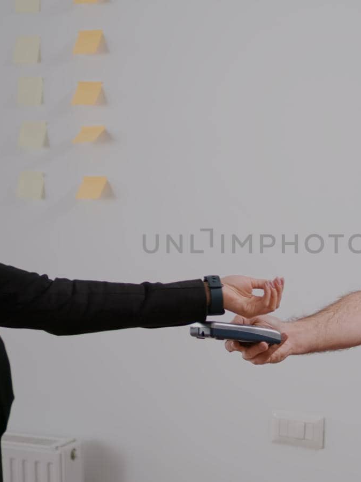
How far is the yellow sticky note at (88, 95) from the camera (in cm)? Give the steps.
Endpoints: (72, 96), (104, 96)
Actual size ≈ 11.5 cm
Size in the image = 104 − 72 = 32 px
Focal length ≈ 680 px
Distance from the camera = focal length × actual size / size in the image = 680 × 11.5 / 32 = 244.4 cm
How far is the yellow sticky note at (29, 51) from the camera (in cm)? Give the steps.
Endpoints: (27, 35), (27, 63)
Actual size ≈ 10.3 cm
Size in the image = 63 − 35 = 28 px
Distance from the camera = focal length × actual size / size in the image = 680 × 10.3 / 28 = 250.1 cm
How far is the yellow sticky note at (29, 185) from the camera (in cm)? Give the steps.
Endpoints: (31, 171), (31, 199)
Actual size ≈ 10.5 cm
Size in the image = 199 − 171 = 28 px
Distance from the camera = focal length × actual size / size in the image = 680 × 10.5 / 28 = 255.0 cm
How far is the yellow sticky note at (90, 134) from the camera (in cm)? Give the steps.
Endpoints: (75, 136), (107, 134)
Actual size ≈ 11.6 cm
Size in the image = √((107 − 75)² + (136 − 134)²) = 32 px
Distance from the camera = focal length × actual size / size in the image = 680 × 11.6 / 32 = 246.5 cm
